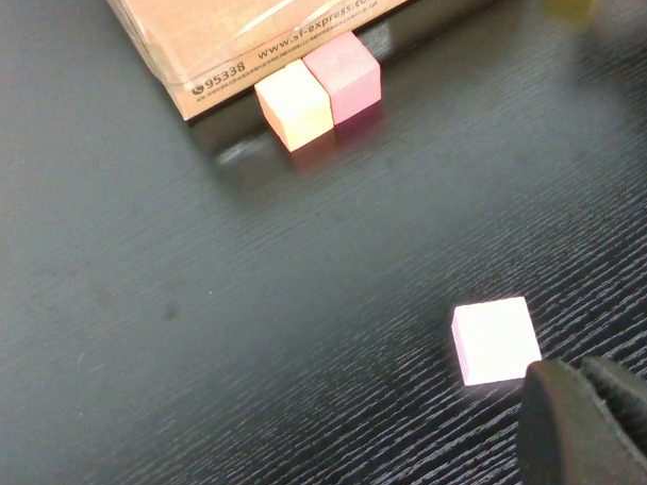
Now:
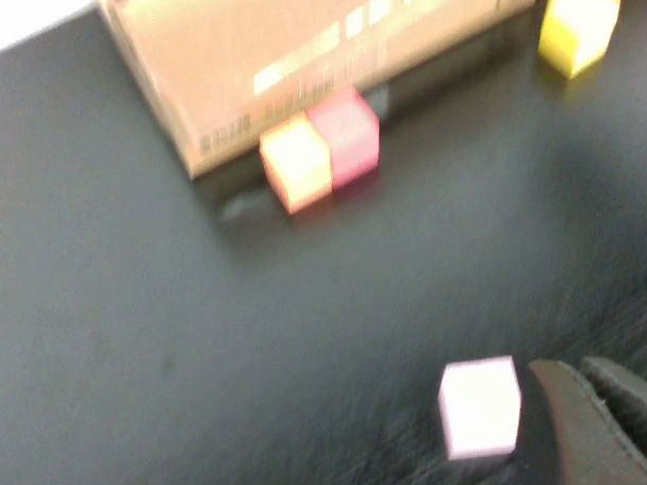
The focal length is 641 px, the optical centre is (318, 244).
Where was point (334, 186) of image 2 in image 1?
[336, 128]
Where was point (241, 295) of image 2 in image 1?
[244, 240]
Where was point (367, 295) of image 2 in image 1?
[373, 235]
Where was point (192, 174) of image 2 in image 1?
[189, 120]
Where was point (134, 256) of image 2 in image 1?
[133, 205]
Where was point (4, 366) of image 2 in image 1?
[6, 318]
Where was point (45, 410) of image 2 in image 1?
[49, 360]
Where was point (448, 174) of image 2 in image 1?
[453, 111]
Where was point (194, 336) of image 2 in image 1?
[198, 282]
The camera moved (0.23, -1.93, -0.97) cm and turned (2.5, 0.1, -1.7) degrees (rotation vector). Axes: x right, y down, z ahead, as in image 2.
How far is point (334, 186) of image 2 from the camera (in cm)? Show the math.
Same point in image 1: (336, 128)
Lens distortion: small
Corrected for the turn = (336, 128) rotated by (-2.5, -0.1, 1.7) degrees = (338, 157)
Shift in y = 157 - 186 = -29 px
Pixels from centre = 157 - 244 = -87 px
Depth = (focal length * move down - pixels from centre * move ahead) / shift = (641 * (-1.93) - (-87) * (-0.97)) / (-29) = (-1237.13 - 84.39) / (-29) = -1321.52 / (-29) = 45.6 cm
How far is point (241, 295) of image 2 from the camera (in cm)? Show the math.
Same point in image 1: (244, 240)
Lens distortion: small
Corrected for the turn = (244, 240) rotated by (-2.5, -0.1, 1.7) degrees = (243, 266)
Shift in y = 266 - 295 = -29 px
Pixels from centre = 266 - 244 = 22 px
Depth = (focal length * move down - pixels from centre * move ahead) / shift = (641 * (-1.93) - 22 * (-0.97)) / (-29) = (-1237.13 - (-21.34)) / (-29) = -1215.79 / (-29) = 41.9 cm
